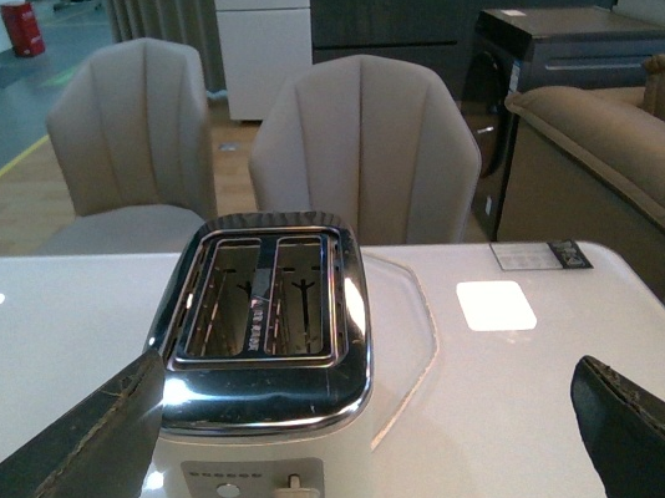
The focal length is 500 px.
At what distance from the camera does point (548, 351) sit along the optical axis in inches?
22.88

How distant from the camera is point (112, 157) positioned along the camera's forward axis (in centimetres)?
144.0

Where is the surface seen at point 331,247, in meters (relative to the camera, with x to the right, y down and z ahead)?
(-0.001, -0.001, 0.421)

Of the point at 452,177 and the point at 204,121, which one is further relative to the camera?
the point at 204,121

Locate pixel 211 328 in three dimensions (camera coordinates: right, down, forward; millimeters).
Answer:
(-89, 58, 361)

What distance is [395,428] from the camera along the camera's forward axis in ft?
1.605

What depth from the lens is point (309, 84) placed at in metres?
1.092

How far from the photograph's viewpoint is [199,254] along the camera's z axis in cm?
41.6

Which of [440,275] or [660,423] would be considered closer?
[660,423]

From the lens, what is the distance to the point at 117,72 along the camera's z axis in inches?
53.21

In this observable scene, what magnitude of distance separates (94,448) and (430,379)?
50.4 cm

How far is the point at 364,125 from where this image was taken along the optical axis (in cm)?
113.0

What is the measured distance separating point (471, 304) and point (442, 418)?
196 millimetres

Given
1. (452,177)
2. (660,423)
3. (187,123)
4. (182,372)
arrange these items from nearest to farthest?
(660,423) < (182,372) < (452,177) < (187,123)

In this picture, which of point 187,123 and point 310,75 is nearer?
point 310,75

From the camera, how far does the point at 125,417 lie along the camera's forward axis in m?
0.081

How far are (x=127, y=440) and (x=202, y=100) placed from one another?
135.0 cm

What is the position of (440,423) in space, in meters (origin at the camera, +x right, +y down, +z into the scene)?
(0.108, 0.176, 0.494)

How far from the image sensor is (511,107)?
1.779m

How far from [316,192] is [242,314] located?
762mm

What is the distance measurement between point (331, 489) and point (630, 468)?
250 mm

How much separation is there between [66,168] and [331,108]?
806 mm

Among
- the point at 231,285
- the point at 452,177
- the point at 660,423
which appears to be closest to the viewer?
the point at 660,423
